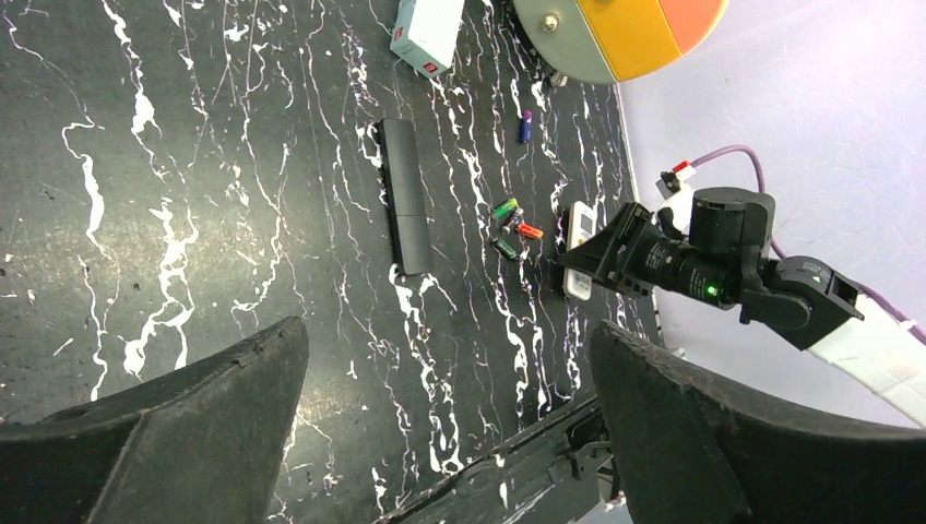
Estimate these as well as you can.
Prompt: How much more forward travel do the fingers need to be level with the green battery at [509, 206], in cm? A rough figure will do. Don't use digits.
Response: Thirty-three centimetres.

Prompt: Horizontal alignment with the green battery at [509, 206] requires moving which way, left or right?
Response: Right.

